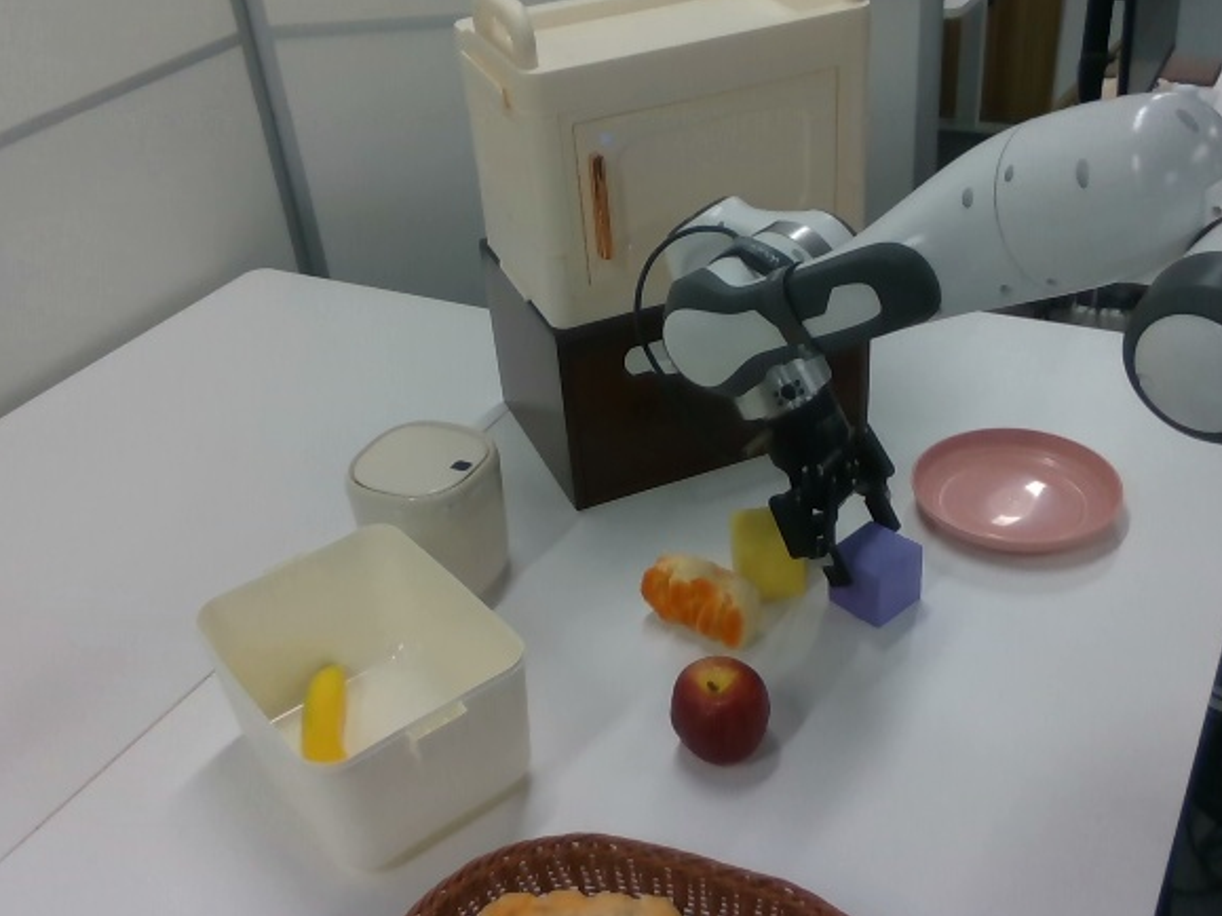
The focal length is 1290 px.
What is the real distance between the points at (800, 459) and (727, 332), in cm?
20.9
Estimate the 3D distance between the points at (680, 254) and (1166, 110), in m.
0.437
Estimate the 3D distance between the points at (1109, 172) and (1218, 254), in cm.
8.1
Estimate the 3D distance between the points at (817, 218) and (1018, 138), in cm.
24.3
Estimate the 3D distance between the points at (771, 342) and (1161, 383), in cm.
30.1
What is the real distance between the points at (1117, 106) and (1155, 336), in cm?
14.8
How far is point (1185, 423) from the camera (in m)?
0.676
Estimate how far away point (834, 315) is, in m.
0.860
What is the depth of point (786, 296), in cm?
88.1
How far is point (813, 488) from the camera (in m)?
1.107
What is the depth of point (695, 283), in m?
0.951
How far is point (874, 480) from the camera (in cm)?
115.6
